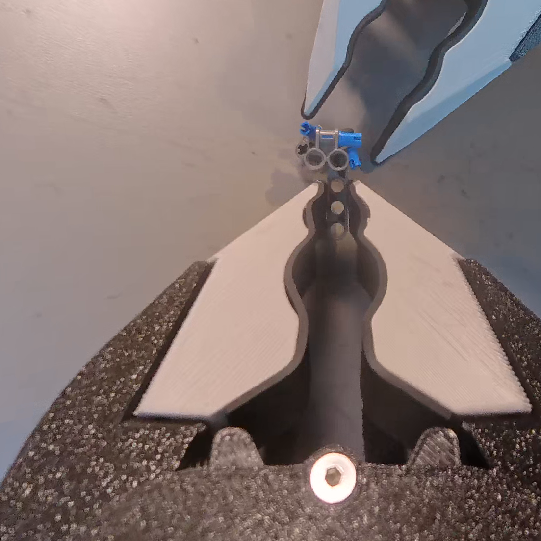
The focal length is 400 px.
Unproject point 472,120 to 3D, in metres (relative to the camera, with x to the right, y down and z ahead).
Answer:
(0.109, -0.081, 0.187)

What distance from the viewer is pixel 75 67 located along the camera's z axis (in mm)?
150

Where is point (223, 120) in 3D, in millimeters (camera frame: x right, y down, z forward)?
(-17, -61, 159)

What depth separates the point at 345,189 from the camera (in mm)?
136

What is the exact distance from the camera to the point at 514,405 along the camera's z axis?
0.061m

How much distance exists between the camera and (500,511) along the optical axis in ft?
0.157

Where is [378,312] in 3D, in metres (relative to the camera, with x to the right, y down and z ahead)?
(0.024, 0.008, 0.081)

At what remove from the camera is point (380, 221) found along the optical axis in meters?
0.107

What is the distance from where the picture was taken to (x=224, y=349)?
0.079 metres

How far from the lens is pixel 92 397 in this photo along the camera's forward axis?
0.075 m

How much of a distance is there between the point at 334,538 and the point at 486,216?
0.173m

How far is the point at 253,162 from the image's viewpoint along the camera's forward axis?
15.8cm

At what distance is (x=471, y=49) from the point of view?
0.125 m
